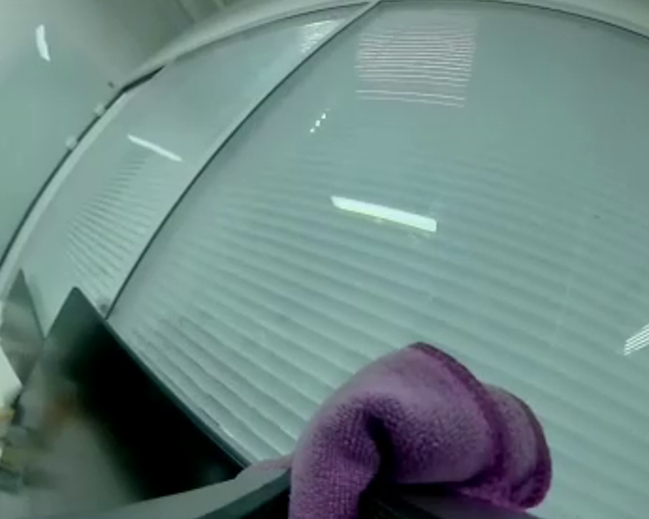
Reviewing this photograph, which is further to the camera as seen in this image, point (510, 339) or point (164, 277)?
point (164, 277)

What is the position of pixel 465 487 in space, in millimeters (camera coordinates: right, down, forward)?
(44, 67, 63)

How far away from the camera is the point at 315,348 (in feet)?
0.934

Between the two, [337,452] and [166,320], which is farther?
[166,320]

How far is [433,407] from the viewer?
6.7 cm

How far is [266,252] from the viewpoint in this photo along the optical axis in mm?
375

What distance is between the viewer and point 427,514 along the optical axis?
0.169 feet

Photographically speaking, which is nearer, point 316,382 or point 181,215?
point 316,382

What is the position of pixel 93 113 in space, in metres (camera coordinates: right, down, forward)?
(-1.797, -1.253, 1.867)

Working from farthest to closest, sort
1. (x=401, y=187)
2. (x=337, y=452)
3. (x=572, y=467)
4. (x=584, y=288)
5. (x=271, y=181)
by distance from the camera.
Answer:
(x=271, y=181) → (x=401, y=187) → (x=584, y=288) → (x=572, y=467) → (x=337, y=452)

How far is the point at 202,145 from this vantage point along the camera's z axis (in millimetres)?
607

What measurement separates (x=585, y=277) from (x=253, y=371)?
14.54 inches

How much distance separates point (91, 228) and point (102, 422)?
2.457ft

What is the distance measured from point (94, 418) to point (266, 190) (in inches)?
14.60

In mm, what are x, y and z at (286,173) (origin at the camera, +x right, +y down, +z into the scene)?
(-58, -134, 447)

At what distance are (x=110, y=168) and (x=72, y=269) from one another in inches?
17.16

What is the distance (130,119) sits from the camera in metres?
1.118

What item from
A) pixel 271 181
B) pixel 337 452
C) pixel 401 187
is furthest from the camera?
pixel 271 181

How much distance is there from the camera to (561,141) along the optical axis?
0.321 metres

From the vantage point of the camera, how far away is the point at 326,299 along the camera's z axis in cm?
31.0

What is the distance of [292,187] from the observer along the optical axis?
42.5cm

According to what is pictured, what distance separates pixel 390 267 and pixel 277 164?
274 millimetres

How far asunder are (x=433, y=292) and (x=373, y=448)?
230 millimetres
